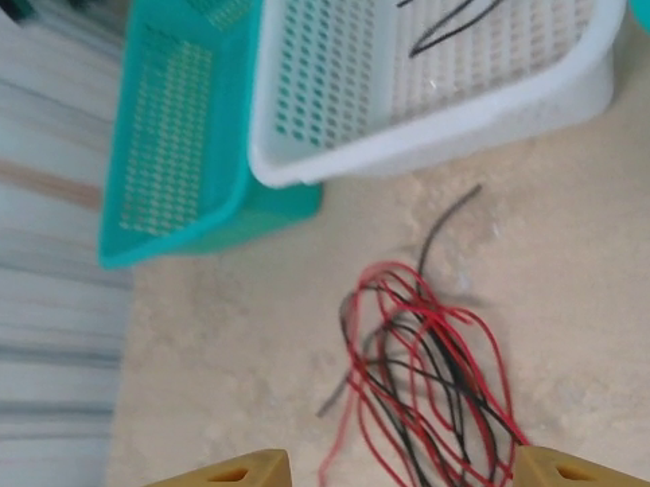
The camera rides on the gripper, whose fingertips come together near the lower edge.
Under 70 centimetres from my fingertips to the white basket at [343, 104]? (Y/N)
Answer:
Y
